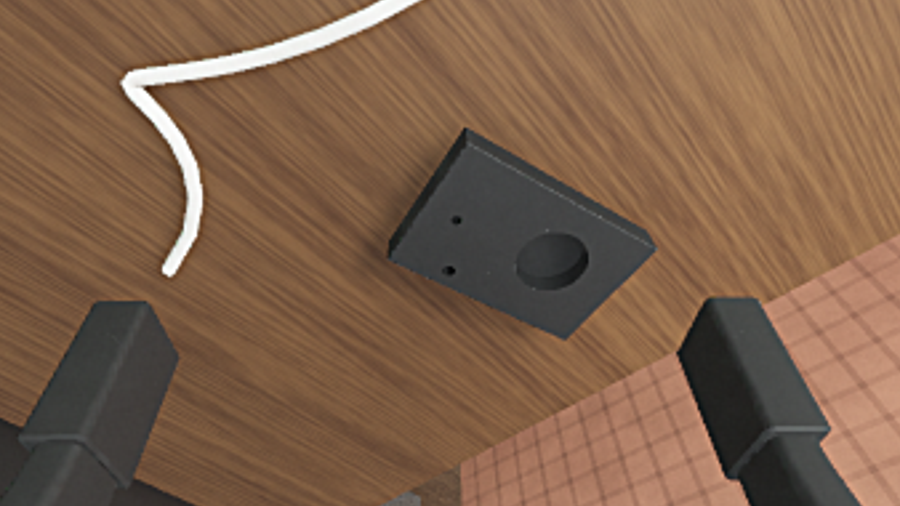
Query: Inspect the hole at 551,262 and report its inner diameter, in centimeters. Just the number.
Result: 4
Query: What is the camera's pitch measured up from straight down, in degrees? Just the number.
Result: 36
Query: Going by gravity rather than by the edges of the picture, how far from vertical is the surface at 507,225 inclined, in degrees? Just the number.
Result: 90
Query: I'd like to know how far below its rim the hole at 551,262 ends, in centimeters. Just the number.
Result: 1
